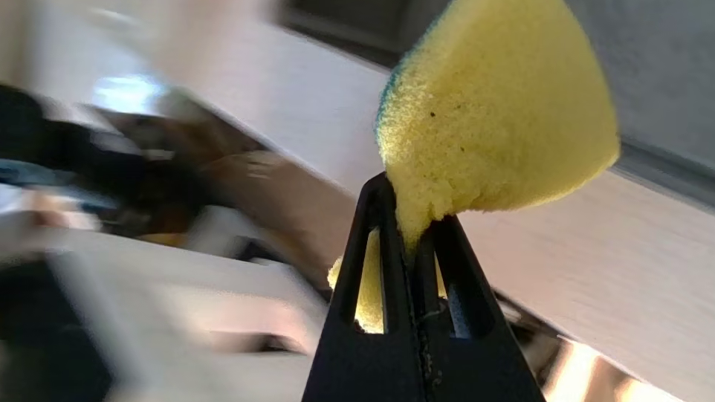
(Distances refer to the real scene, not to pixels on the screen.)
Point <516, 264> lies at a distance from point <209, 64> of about 14.8 inches.
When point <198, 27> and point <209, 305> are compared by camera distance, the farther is point <198, 27>.
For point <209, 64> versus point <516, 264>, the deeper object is point <209, 64>.
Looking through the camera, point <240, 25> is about 18.7 inches away.
